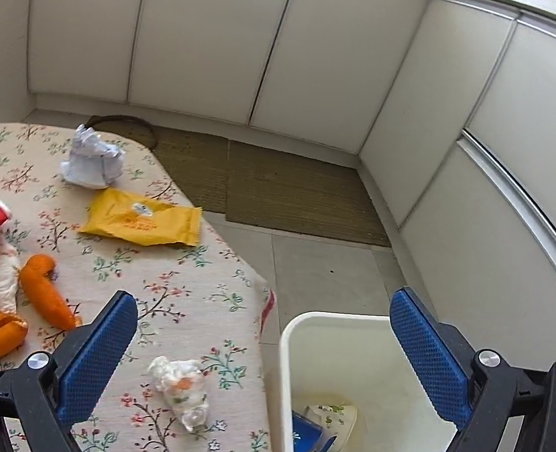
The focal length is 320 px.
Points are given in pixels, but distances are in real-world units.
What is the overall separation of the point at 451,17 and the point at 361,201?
2.124 ft

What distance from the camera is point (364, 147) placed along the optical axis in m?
1.041

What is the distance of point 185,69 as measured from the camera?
2.659 ft

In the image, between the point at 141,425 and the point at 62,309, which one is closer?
the point at 141,425

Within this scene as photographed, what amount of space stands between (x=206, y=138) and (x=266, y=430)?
910 millimetres

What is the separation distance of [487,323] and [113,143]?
701 mm

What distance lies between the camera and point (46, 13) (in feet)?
1.923

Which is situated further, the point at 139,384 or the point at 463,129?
the point at 463,129

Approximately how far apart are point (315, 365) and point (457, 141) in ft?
1.860

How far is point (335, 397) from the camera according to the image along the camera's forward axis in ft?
1.485

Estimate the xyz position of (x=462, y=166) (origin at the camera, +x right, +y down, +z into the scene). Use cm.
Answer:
(40.5, -12.4, 59.4)

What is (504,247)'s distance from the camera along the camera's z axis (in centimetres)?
46.4

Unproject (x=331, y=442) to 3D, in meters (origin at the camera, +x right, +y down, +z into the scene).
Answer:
(0.082, 0.323, 0.385)

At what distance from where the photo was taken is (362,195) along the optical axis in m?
1.038

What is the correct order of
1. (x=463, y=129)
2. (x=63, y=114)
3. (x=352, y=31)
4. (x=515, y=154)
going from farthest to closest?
(x=63, y=114)
(x=352, y=31)
(x=463, y=129)
(x=515, y=154)

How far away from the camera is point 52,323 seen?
0.203 meters

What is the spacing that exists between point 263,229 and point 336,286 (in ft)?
0.741

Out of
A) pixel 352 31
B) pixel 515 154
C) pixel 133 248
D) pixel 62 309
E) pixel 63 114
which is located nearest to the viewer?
pixel 62 309

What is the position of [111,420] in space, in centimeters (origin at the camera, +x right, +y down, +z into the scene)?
(-12.1, 14.8, 17.8)

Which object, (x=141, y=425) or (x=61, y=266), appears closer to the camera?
(x=141, y=425)

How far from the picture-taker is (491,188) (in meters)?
0.509

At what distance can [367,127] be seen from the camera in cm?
100.0

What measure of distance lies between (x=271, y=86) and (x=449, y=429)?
91.9cm
